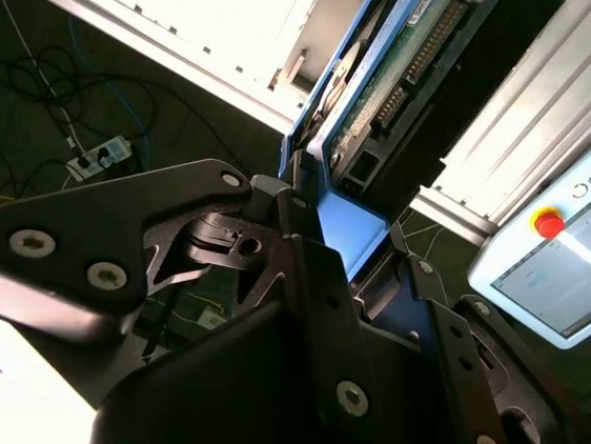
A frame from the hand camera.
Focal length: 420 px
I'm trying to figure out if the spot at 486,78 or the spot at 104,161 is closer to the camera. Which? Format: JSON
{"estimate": "spot at 486,78"}
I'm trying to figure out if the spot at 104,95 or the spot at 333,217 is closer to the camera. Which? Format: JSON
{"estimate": "spot at 333,217"}
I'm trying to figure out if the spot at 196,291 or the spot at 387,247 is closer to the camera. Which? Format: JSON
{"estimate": "spot at 387,247"}
